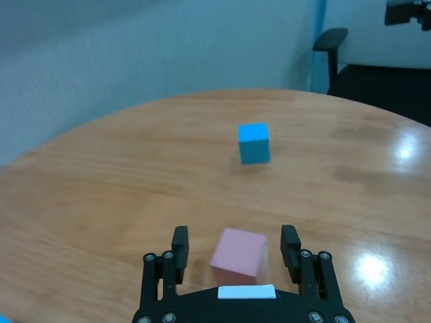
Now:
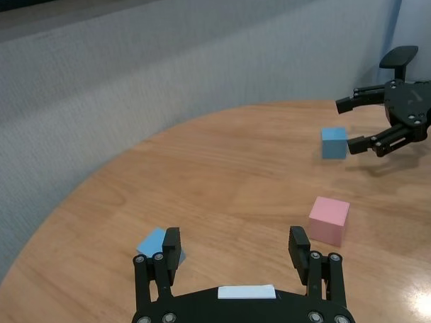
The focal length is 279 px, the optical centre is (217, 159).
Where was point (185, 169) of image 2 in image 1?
[70, 191]
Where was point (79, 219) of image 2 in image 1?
out of view
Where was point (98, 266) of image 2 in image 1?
out of view
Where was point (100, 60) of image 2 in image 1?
out of view
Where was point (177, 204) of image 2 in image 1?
[48, 247]
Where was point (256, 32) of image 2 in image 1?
[171, 10]
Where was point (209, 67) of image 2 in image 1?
[112, 54]
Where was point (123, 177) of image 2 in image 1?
out of view
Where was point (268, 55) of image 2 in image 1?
[189, 38]
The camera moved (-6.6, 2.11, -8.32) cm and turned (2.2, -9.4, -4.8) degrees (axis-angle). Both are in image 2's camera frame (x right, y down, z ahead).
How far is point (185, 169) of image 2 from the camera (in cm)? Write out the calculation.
Same point in image 1: (70, 191)
Lens distortion: small
With the camera's turn undone = (70, 191) rotated by (-2.2, 9.4, 4.8) degrees = (121, 190)
Parallax in x = 121 - 185 = -64 px
Pixels from centre = 121 - 217 = -96 px
Depth = (focal length · move right - pixels from centre · move ahead) / parallax = (279 · (-6.6) - (-96) · (-8.32)) / (-64) = (-1841.4 - 798.72) / (-64) = -2640.12 / (-64) = 41.3 cm
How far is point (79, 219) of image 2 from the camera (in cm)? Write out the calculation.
Same point in image 1: out of view, so can't triangulate
Depth ≈ 36.3 cm
